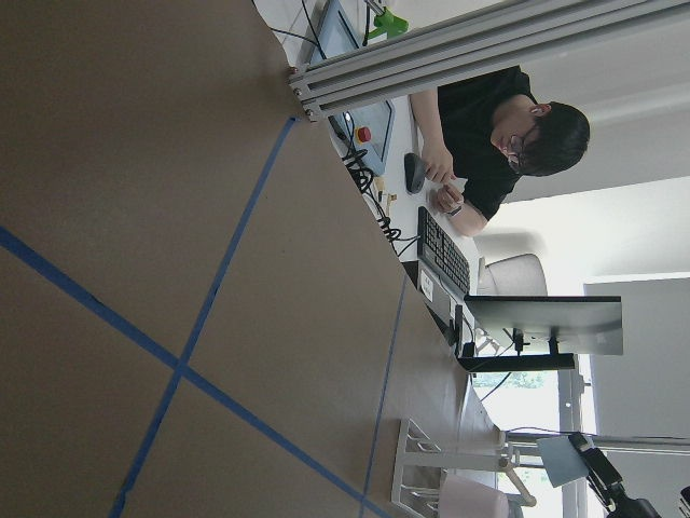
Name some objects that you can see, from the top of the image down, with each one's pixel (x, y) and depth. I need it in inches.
- aluminum profile beam: [506, 33]; 20.2 in
- black computer monitor: [336, 35]; 37.2 in
- red emergency stop button: [363, 134]; 37.6 in
- black computer mouse: [414, 166]; 49.9 in
- black keyboard: [435, 246]; 54.1 in
- black computer monitor: [547, 331]; 48.2 in

